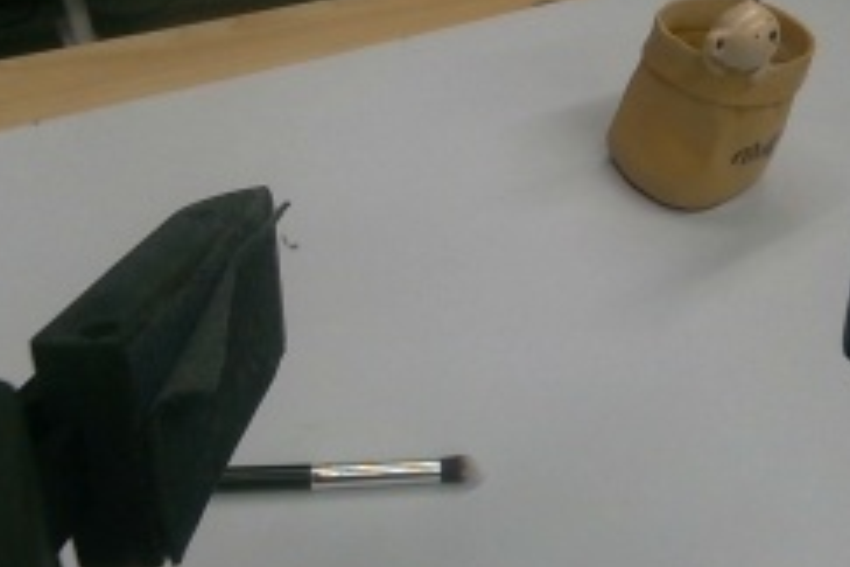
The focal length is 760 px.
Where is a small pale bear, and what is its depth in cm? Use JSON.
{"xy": [739, 47], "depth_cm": 30.3}
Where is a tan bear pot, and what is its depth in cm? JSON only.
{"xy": [704, 117], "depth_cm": 33.4}
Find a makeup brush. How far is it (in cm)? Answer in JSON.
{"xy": [400, 470], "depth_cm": 24.3}
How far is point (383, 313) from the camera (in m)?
0.29
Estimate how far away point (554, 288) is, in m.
0.32
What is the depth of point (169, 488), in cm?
6.9
